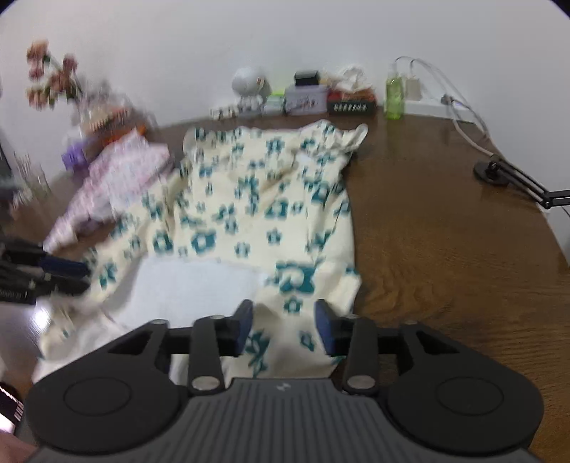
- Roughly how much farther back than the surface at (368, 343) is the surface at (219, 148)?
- roughly 0.365 m
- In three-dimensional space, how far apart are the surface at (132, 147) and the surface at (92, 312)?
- roughly 0.366 m
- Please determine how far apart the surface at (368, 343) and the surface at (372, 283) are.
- roughly 0.149 m
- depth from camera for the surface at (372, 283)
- roughly 0.216 m
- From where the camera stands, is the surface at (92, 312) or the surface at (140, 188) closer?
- the surface at (92, 312)
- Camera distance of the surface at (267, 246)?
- roughly 0.246 m
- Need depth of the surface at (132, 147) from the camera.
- roughly 0.446 m
